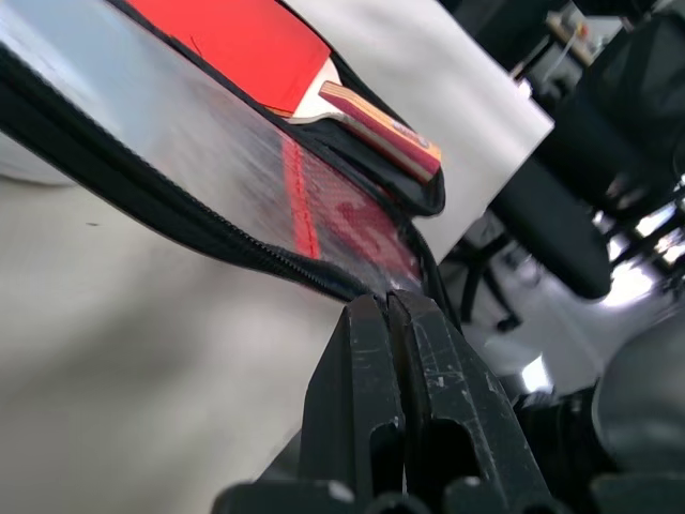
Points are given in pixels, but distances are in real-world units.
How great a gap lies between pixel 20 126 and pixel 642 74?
58.92 inches

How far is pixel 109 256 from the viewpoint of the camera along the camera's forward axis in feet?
0.476

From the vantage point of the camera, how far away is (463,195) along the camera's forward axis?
1.174 feet

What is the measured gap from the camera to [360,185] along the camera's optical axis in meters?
0.232

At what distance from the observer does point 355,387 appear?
64mm

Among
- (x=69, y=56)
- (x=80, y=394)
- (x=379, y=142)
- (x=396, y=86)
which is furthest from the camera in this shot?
(x=396, y=86)

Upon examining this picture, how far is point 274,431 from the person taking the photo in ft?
0.492

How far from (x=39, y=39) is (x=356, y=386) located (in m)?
0.175

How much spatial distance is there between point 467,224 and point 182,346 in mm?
248

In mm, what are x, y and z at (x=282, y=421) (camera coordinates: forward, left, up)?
(153, 22, -58)

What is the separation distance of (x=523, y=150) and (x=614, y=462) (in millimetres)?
364

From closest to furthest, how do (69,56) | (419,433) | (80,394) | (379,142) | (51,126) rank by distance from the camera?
(419,433) → (51,126) → (80,394) → (69,56) → (379,142)

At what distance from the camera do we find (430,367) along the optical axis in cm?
6.7

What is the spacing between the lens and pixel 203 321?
15.5 centimetres

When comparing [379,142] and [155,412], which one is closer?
[155,412]

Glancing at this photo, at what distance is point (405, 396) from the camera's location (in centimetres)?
6.9

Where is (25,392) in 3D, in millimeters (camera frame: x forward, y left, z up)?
(113, 85, -35)

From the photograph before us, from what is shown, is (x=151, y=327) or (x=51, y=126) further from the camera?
(x=151, y=327)

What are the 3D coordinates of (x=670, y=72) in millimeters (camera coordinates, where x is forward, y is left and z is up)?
(1139, -899, 518)

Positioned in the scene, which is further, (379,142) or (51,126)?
(379,142)

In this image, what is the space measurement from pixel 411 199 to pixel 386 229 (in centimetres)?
5.0

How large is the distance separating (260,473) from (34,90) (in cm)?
12.2

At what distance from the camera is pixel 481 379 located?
0.067 metres
